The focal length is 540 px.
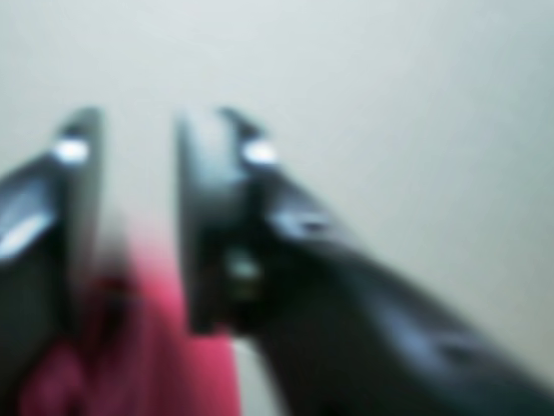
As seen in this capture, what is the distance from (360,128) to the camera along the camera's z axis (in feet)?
1.22

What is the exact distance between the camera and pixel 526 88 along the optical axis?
0.36m

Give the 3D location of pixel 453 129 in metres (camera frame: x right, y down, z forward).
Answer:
(0.107, -0.051, 0.376)

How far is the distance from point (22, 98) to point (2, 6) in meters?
0.06

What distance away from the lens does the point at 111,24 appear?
1.030 feet

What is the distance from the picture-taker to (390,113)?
1.202 feet

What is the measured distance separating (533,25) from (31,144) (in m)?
0.32

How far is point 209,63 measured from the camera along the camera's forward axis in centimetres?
33.5

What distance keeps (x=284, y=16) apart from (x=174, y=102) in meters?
0.09

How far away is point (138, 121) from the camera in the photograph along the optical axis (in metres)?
0.35

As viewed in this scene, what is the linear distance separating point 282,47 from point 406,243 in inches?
7.04

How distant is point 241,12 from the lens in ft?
1.04

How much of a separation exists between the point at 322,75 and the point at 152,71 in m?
0.11

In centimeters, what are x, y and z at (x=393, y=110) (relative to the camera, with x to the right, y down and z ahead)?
(7.0, -6.2, 36.5)

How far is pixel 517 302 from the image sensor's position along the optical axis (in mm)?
472

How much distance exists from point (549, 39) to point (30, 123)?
0.32m

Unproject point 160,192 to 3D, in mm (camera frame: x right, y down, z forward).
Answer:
(-86, -11, 390)

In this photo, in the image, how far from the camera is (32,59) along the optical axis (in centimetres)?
32.2
